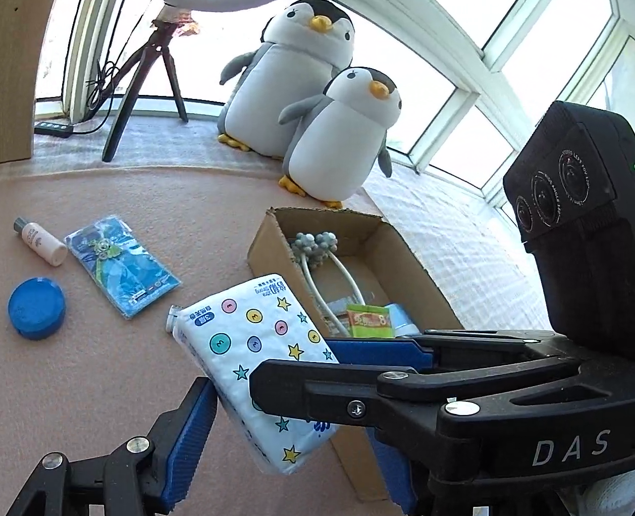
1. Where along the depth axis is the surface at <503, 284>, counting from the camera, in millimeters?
688 millimeters
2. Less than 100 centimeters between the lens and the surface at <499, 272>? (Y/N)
Y
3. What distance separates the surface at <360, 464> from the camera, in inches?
7.3 inches
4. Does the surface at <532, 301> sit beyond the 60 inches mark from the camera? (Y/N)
N
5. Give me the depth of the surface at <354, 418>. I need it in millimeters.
77 millimeters
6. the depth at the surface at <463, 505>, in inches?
1.8 inches
